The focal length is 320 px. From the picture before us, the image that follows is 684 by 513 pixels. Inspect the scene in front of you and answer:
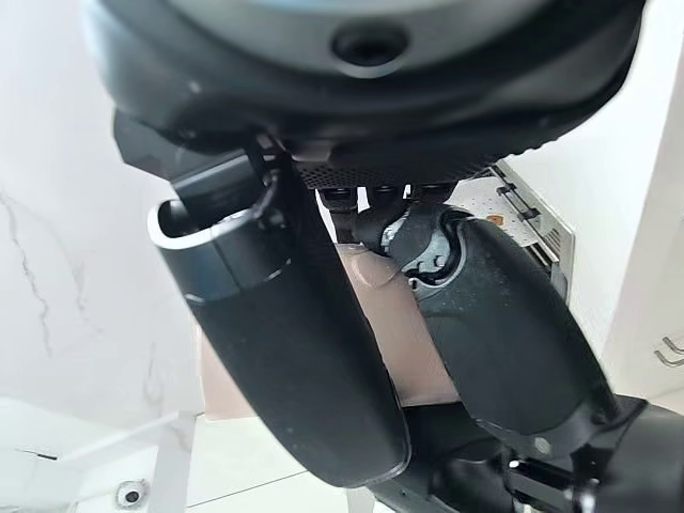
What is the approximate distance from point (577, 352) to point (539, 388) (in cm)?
1.6

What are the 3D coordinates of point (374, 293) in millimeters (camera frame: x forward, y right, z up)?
(113, 12, -9)

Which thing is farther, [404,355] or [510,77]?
[404,355]

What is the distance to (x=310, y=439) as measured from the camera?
0.264 ft

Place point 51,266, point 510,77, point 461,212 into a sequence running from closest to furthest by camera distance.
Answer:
point 510,77 → point 461,212 → point 51,266

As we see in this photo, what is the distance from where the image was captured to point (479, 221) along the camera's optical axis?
10.0cm

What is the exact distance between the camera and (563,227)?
1.436 ft

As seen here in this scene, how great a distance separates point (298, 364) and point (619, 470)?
4.18 inches

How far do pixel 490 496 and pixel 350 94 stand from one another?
15.0 cm

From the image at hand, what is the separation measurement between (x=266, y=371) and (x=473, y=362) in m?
0.074

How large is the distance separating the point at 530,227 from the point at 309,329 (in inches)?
21.42

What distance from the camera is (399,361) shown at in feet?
0.366

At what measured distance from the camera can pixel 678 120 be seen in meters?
0.213

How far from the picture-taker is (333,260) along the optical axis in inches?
2.80

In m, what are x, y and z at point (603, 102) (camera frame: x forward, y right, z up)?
(0.052, 0.043, 0.027)

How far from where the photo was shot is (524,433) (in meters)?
0.107

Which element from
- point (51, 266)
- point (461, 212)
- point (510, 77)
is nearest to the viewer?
point (510, 77)

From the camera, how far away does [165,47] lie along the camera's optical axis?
42 millimetres

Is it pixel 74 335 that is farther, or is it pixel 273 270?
pixel 74 335

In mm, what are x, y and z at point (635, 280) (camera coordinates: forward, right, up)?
(350, 321, -14)

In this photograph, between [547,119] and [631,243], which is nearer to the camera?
[547,119]

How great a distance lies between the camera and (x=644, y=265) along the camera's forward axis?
1.085 feet

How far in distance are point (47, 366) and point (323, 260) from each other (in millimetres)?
1239
